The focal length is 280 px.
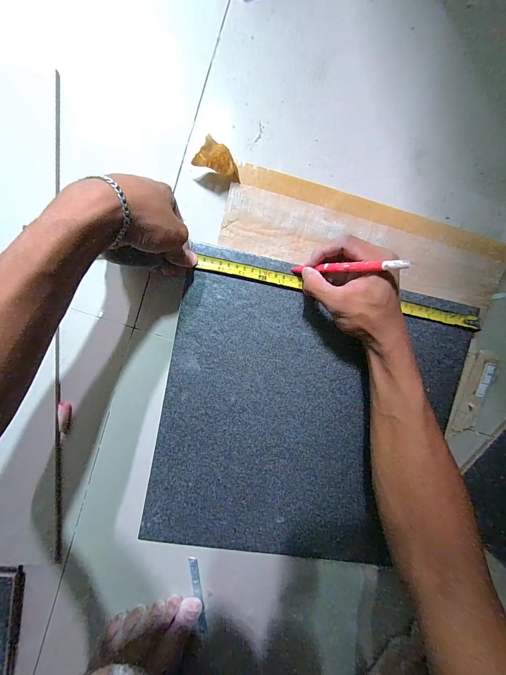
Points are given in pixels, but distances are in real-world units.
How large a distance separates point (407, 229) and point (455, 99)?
0.175 m

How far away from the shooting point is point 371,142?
13.80 inches

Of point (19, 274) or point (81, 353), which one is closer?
point (19, 274)

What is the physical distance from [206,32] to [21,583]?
0.731 meters

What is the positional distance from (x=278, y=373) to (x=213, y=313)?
11.4 cm

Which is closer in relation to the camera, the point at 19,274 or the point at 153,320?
the point at 19,274

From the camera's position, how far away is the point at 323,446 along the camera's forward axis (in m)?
0.383

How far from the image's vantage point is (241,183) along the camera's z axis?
334 millimetres

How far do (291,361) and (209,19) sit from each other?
1.350 feet

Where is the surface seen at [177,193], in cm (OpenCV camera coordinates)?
(-9.3, -17.6, 34.0)

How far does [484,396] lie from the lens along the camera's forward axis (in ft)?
1.316

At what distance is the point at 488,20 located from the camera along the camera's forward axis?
331mm

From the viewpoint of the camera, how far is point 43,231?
194 mm

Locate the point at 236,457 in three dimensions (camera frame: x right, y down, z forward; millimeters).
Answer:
(-21, 161, 371)

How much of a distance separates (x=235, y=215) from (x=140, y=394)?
260 millimetres

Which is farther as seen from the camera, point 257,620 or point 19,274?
point 257,620

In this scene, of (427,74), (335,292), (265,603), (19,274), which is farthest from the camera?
(265,603)

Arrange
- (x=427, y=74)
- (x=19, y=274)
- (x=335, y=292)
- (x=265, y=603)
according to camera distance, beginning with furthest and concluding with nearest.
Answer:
(x=265, y=603), (x=427, y=74), (x=335, y=292), (x=19, y=274)

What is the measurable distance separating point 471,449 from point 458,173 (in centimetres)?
39.0

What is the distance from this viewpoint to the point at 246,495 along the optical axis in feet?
1.239

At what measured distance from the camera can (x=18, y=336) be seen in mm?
196

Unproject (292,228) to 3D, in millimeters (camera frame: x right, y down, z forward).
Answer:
(49, -137, 348)

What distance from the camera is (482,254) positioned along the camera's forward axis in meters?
0.369
